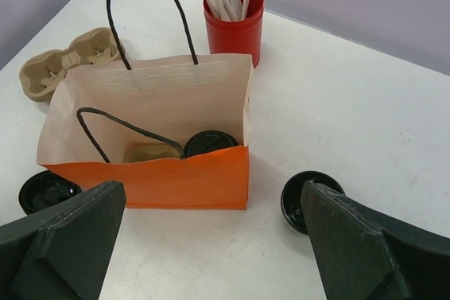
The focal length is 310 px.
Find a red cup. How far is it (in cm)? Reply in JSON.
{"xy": [234, 24], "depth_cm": 52.5}
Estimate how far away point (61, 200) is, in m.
0.52
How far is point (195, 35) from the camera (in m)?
0.71
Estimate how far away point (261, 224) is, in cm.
51.9
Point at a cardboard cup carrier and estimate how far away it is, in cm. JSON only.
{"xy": [67, 60], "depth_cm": 64.2}
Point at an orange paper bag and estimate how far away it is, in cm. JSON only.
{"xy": [151, 179], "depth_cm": 34.9}
